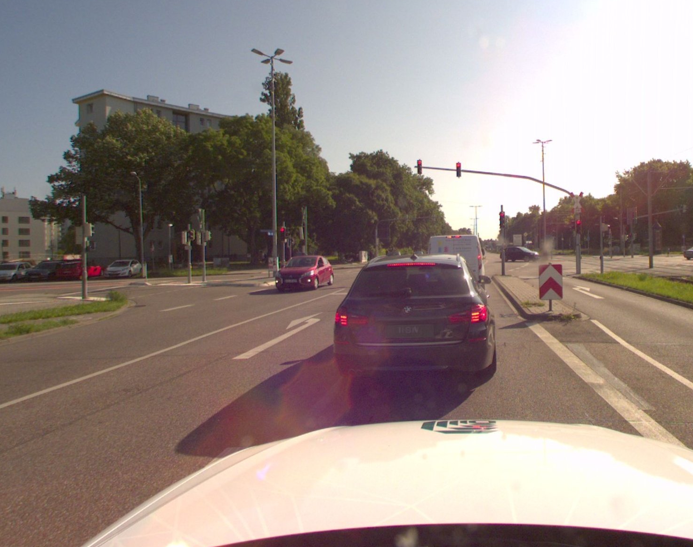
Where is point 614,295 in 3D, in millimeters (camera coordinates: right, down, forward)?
(8255, 725, 12705)

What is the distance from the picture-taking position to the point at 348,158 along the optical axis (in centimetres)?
6889

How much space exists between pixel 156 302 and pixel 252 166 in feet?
116

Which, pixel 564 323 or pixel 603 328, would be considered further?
pixel 564 323

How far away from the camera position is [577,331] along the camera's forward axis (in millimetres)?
7519

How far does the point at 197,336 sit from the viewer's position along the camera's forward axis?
982 cm

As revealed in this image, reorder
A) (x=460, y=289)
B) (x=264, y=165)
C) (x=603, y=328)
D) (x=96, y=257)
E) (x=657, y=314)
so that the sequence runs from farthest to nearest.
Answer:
1. (x=96, y=257)
2. (x=264, y=165)
3. (x=657, y=314)
4. (x=603, y=328)
5. (x=460, y=289)

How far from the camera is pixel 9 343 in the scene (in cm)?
1104

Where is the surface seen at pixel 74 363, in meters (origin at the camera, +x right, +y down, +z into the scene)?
(-3.87, 1.30, 8.04)

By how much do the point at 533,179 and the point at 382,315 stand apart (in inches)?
920

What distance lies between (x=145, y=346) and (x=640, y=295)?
13.1m

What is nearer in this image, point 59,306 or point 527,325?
point 527,325

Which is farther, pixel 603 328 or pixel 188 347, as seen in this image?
pixel 188 347

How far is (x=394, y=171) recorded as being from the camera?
68496mm

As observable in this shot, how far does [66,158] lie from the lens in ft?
181

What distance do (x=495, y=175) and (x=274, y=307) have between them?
1671 centimetres

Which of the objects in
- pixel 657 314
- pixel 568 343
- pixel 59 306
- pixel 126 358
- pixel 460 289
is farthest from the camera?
pixel 59 306

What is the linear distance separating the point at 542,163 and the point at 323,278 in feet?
131

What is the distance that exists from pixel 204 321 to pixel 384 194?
166 ft

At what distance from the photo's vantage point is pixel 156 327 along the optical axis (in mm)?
11693

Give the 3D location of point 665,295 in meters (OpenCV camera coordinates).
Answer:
(9.22, 0.68, 11.58)

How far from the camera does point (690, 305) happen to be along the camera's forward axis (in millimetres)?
9967

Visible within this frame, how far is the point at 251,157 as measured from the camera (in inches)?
2334
